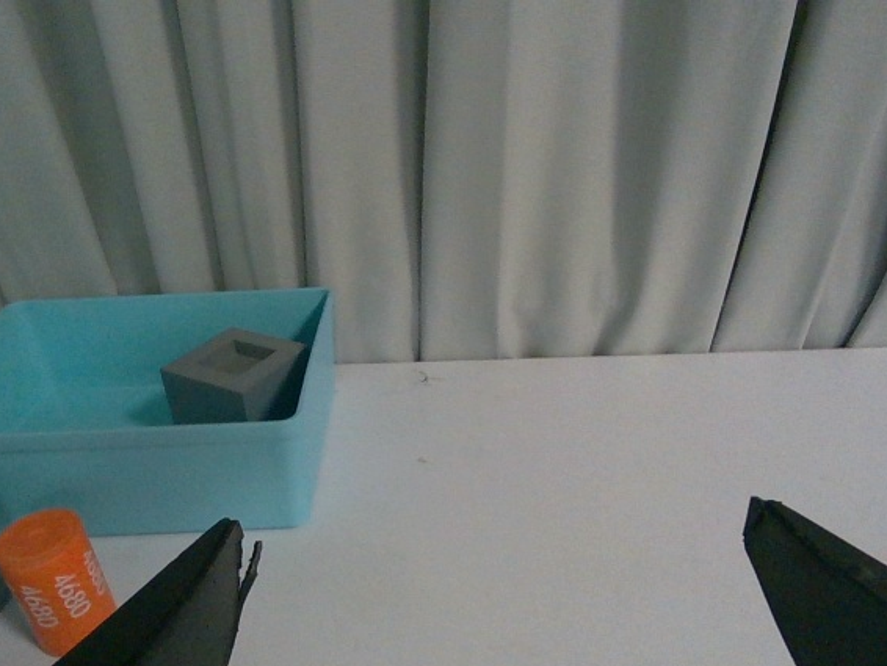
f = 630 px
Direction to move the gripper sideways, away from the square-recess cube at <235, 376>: right.
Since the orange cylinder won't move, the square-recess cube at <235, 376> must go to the left in the image to meet it.
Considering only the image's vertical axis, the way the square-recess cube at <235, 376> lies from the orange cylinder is up.
